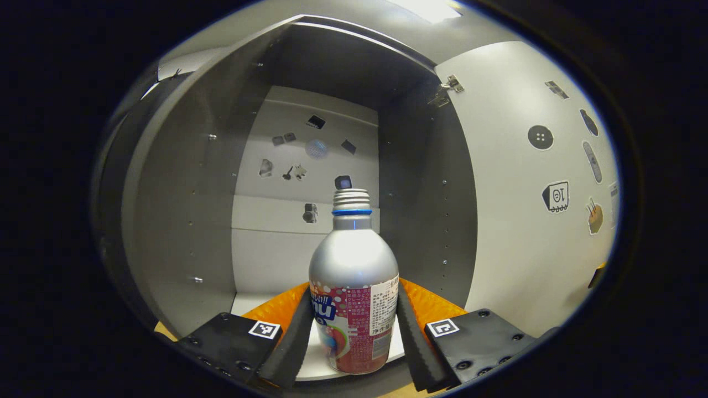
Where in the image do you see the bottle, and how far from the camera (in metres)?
(353,287), 0.089 metres

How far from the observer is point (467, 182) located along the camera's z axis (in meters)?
0.24

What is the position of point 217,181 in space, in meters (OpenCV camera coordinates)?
(-0.190, -0.032, 0.197)

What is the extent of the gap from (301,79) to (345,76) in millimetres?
123

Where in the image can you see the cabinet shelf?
[246, 302]

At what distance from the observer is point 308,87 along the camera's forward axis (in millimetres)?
403

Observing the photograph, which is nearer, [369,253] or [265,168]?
[369,253]

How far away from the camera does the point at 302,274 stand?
1.133 feet

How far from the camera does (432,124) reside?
12.27 inches

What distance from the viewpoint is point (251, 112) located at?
11.58 inches

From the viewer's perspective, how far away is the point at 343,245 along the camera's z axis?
0.10 metres

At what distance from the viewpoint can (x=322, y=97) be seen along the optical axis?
17.39 inches

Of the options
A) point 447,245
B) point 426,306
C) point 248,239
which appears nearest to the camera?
point 426,306

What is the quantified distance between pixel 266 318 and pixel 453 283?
10.90 inches

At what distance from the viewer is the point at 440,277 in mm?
256

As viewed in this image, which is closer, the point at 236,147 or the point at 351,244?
the point at 351,244

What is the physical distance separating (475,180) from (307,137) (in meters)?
0.38

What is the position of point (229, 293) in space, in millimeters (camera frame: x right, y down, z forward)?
(-220, 187, 218)

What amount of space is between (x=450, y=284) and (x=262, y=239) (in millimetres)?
365
